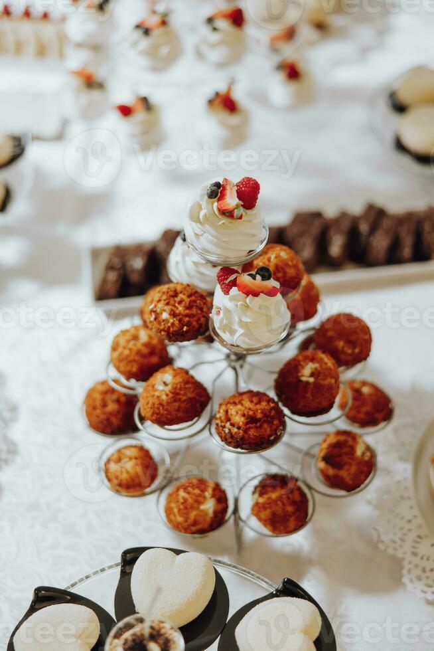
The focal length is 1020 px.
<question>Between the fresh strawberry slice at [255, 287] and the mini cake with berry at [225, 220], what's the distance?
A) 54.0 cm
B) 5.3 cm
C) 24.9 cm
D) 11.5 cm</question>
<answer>B) 5.3 cm</answer>
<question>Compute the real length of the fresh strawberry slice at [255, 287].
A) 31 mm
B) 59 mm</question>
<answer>A) 31 mm</answer>
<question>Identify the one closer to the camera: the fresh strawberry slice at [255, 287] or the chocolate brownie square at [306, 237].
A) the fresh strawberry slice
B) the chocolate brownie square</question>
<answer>A) the fresh strawberry slice</answer>
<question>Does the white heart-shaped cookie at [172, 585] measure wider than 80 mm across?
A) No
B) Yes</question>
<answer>A) No</answer>
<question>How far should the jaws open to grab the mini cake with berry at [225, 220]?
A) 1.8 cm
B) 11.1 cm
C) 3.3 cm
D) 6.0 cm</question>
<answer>D) 6.0 cm</answer>
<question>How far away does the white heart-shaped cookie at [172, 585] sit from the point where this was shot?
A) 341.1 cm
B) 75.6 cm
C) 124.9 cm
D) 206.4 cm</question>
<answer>B) 75.6 cm</answer>
